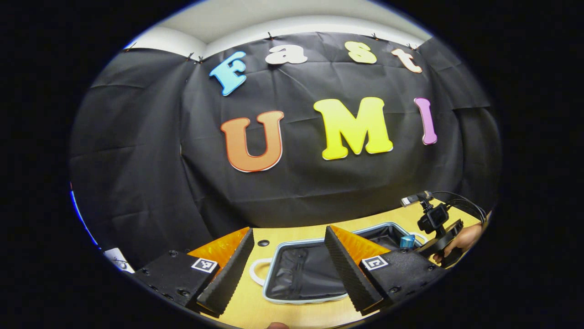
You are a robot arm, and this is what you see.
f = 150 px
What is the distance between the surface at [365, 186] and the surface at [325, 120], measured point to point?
0.358 meters.
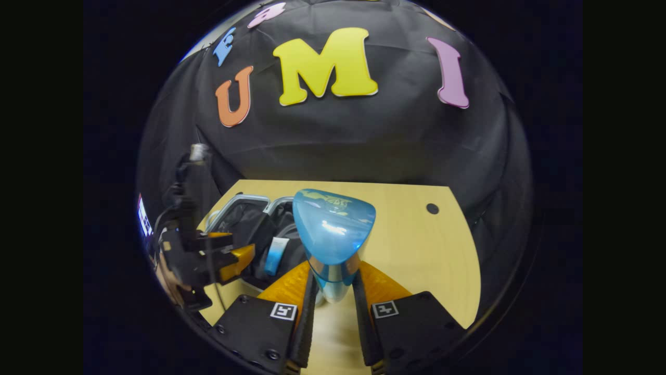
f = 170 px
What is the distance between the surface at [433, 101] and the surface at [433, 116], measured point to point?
0.069 meters.
